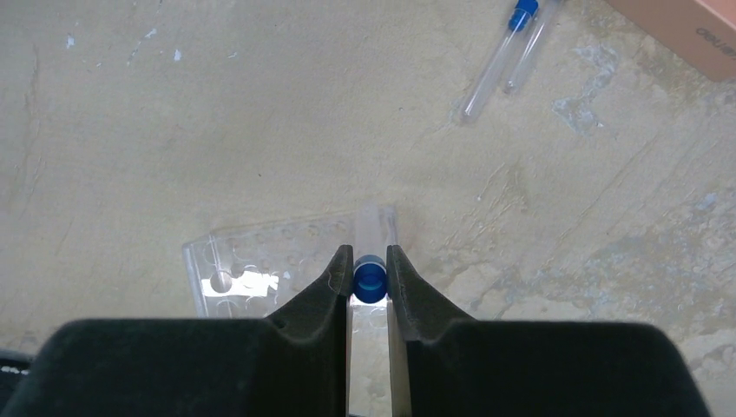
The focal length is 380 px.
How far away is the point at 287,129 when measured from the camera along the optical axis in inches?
10.01

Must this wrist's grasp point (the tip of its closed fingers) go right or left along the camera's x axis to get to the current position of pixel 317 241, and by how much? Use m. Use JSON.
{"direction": "left", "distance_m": 0.039}

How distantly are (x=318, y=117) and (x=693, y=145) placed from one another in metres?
0.257

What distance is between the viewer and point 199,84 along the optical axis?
250mm

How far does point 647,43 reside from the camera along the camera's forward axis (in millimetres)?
246

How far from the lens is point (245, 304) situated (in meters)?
0.270

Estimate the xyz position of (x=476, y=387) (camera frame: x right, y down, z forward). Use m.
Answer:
(0.009, 0.015, 0.032)

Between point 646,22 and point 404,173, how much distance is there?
0.181m

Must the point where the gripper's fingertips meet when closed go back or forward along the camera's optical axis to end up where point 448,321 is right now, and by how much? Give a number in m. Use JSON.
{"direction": "back", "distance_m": 0.074}

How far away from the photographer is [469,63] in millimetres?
248

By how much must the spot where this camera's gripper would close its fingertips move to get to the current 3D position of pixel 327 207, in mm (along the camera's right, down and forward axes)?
(-31, -20, 111)

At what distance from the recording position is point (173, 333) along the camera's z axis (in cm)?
3.4

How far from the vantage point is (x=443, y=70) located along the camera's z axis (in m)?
0.249

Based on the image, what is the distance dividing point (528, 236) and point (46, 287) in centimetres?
34.7

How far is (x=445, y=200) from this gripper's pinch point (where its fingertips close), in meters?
0.124

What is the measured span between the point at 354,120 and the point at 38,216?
233 millimetres

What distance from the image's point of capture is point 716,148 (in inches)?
10.04

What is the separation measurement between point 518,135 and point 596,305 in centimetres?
13.6

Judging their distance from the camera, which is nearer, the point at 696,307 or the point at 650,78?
the point at 650,78

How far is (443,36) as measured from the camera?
0.808 ft

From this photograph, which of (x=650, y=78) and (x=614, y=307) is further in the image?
(x=614, y=307)

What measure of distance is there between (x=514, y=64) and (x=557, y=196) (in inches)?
3.70

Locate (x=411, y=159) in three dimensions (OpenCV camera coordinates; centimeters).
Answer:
(2.5, -3.8, 25.7)

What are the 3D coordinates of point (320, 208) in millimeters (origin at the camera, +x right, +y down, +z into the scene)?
(-38, -4, 261)
